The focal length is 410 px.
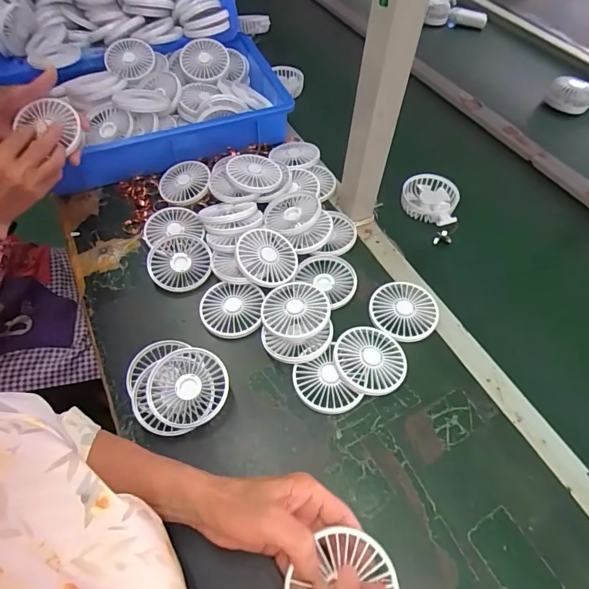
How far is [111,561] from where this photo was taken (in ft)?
0.82

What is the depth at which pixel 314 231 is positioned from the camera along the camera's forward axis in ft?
1.98

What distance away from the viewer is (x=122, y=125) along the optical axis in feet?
2.23

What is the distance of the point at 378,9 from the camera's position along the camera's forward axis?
0.41 m

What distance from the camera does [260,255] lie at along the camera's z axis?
0.55 meters

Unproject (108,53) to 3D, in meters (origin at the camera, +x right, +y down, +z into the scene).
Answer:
(-0.332, -0.432, 0.735)

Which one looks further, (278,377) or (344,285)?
(344,285)

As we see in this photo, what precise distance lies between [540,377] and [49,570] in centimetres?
88.2

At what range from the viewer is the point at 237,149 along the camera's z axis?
71.7 centimetres

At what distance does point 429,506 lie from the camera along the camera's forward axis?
1.368 ft

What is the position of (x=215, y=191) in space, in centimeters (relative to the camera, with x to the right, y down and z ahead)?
(-12.4, -16.1, 64.1)

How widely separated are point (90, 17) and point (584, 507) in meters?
1.09

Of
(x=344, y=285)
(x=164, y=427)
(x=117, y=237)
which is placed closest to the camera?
(x=164, y=427)

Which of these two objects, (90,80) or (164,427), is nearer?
(164,427)

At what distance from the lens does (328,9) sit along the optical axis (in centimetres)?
109.1

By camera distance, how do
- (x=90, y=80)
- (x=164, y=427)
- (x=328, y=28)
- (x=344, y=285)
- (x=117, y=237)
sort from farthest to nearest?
(x=328, y=28)
(x=90, y=80)
(x=117, y=237)
(x=344, y=285)
(x=164, y=427)

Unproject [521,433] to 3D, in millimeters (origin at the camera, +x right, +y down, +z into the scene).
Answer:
(254, 156, 460)

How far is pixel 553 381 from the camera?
0.83 meters

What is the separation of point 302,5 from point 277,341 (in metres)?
1.05

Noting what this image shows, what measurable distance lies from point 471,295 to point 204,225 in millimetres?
555

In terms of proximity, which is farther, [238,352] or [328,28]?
[328,28]

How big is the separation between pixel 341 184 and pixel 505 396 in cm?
38.1

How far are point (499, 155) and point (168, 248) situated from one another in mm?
633
